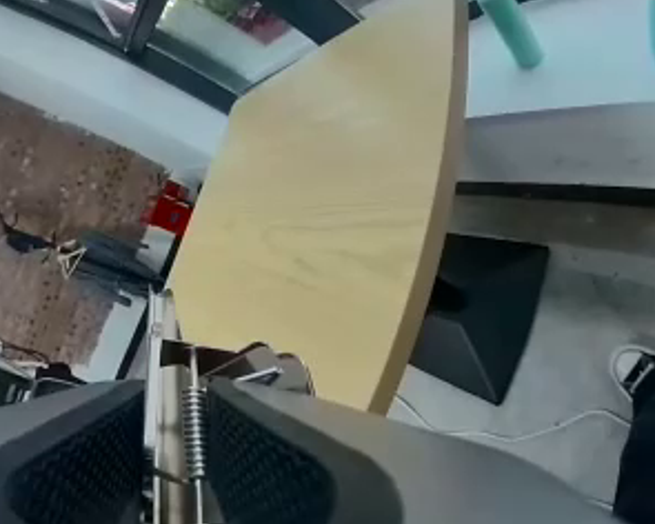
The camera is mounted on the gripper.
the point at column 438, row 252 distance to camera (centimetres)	33.0
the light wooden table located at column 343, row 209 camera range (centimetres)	40.7
